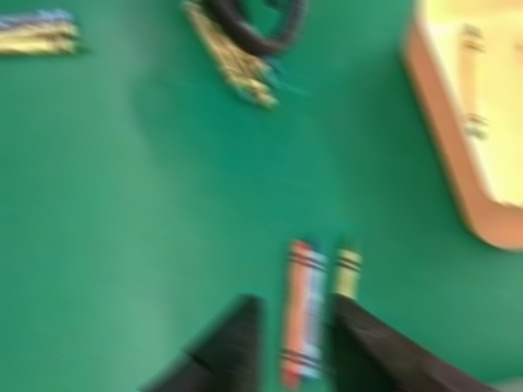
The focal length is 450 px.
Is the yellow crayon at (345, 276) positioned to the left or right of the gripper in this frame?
right

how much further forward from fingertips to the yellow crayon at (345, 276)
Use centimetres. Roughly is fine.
approximately 17 centimetres

